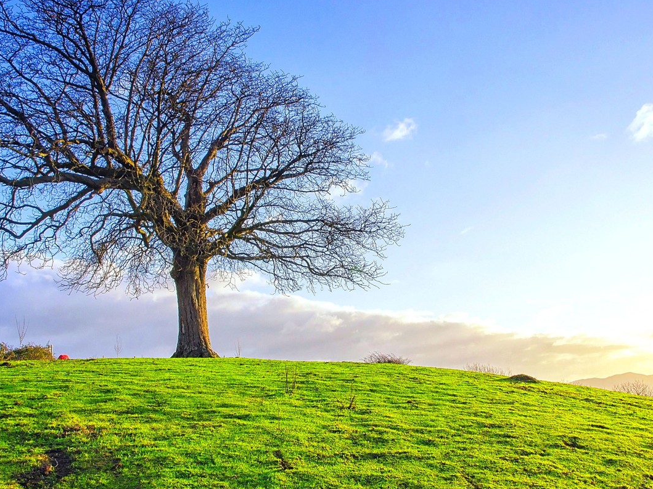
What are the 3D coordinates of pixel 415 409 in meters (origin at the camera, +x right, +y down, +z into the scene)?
(1.83, 3.42, 12.05)

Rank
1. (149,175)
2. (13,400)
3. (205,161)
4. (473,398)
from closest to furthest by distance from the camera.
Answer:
(13,400) → (473,398) → (149,175) → (205,161)

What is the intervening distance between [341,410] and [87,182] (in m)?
11.9

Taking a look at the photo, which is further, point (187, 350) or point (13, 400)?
point (187, 350)

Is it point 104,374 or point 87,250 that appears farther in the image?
point 87,250

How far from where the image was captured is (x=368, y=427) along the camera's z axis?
10.3 m

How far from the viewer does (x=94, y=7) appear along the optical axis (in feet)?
58.5

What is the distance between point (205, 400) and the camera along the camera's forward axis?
11560mm

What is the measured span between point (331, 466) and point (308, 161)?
48.8 feet

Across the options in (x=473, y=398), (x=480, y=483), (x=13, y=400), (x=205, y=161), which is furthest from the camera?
(x=205, y=161)

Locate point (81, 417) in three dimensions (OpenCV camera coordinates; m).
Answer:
(-4.28, 3.03, 10.02)

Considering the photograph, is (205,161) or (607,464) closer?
(607,464)

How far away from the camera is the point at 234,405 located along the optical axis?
445 inches

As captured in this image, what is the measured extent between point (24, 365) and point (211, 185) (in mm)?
8493

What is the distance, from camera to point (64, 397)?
11475mm

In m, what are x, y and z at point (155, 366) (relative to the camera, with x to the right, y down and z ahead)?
(-4.71, 3.36, 15.88)

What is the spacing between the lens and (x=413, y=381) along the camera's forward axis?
50.8 feet

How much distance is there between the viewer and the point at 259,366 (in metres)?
16.9

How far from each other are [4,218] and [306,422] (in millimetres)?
12523

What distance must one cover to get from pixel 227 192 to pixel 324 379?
8.55 meters

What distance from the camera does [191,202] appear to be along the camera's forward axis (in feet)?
68.7

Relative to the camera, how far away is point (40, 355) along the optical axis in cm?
1842

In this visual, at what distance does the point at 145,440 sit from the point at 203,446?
3.10ft
